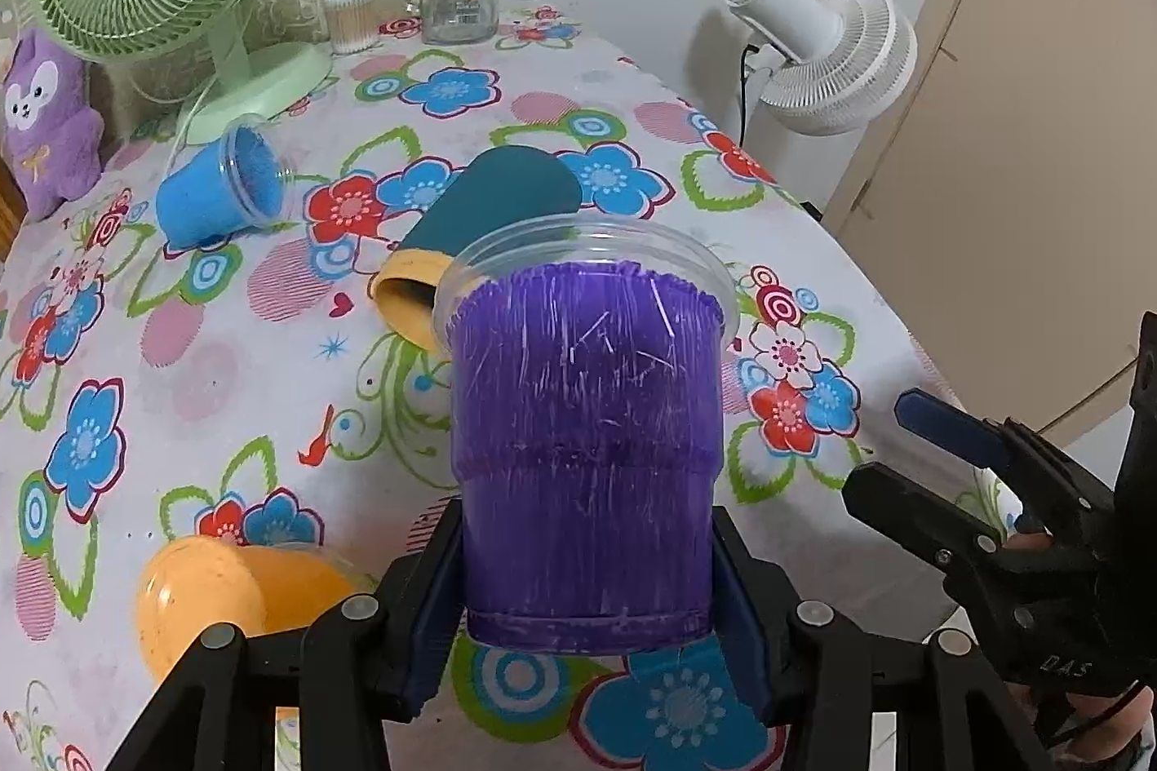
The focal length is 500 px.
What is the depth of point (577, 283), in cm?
9.2
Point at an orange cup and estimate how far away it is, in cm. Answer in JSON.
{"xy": [224, 595], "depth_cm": 10.1}
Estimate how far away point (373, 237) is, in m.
0.270
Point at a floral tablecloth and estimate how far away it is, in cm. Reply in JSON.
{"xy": [193, 334], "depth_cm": 22.9}
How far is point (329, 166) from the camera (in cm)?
30.3
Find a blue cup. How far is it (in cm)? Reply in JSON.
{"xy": [218, 191], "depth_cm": 22.0}
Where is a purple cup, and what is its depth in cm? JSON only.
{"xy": [587, 440], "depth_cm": 8.6}
